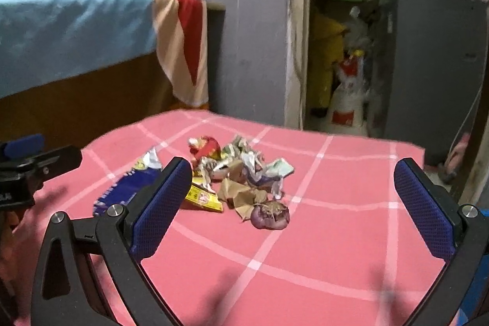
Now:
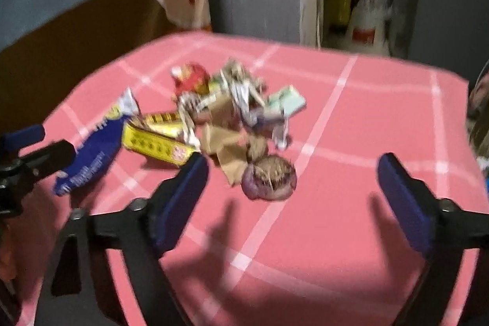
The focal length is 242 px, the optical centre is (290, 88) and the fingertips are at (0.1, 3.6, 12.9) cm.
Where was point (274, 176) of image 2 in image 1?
[275, 212]
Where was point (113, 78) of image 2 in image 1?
[135, 138]
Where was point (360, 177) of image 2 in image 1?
[336, 215]
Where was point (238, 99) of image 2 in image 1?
[247, 162]
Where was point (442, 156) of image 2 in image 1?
[393, 199]
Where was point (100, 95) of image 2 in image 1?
[125, 149]
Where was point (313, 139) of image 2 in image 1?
[299, 193]
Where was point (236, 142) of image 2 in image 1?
[246, 191]
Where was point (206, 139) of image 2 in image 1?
[225, 188]
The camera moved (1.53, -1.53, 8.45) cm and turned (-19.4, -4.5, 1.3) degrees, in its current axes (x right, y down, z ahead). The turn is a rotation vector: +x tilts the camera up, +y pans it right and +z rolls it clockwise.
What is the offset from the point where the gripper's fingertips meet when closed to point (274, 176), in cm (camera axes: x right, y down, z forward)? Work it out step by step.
Same point in image 1: (275, 212)
Lens distortion: too large to triangulate
Estimated depth ≈ 14.6 cm
Right of the camera ≈ -1.0 cm
Down from the camera ≈ 5.6 cm
From the fingertips = (right, down, depth) - fingertips = (-1.0, 5.6, 14.6) - (0.1, 3.6, 12.9) = (-1.1, 2.0, 1.7) cm
Between the fingers? no
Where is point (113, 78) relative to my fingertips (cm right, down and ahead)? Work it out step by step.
Same point in image 1: (135, 138)
Lens distortion: too large to triangulate
Estimated depth ≈ 24.7 cm
Right of the camera ≈ -22.5 cm
Down from the camera ≈ -1.2 cm
From the fingertips = (right, down, depth) - fingertips = (-22.5, -1.2, 24.7) - (0.1, 3.6, 12.9) = (-22.6, -4.8, 11.8) cm
Between the fingers? no
